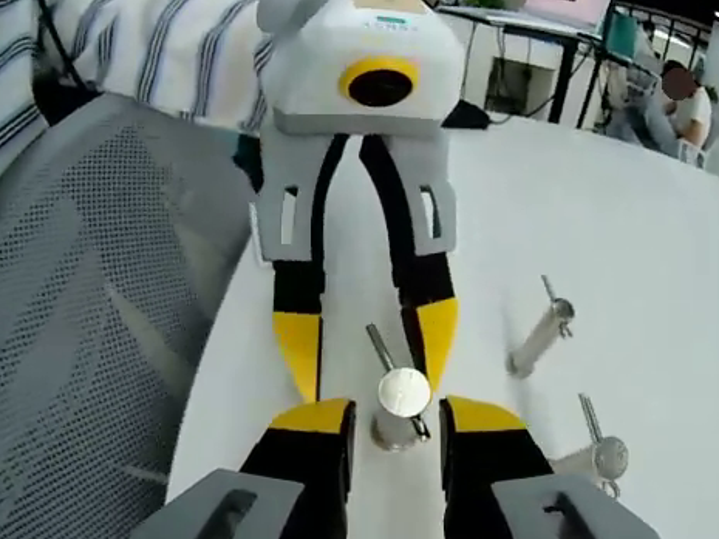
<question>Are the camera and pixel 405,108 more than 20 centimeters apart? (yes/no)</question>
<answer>No</answer>
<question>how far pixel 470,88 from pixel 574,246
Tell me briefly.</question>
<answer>Straight-line distance, pixel 470,88 to pixel 574,246: 178.2 centimeters.</answer>
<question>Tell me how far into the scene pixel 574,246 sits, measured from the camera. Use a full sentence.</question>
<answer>Seen from the camera, pixel 574,246 lies at a depth of 25.0 centimeters.</answer>
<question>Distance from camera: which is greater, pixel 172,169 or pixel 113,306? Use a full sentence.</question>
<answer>Of pixel 172,169 and pixel 113,306, the one farther from the camera is pixel 172,169.</answer>
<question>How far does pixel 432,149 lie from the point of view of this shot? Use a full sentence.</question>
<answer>The distance between the camera and pixel 432,149 comes out to 14.6 centimeters.</answer>
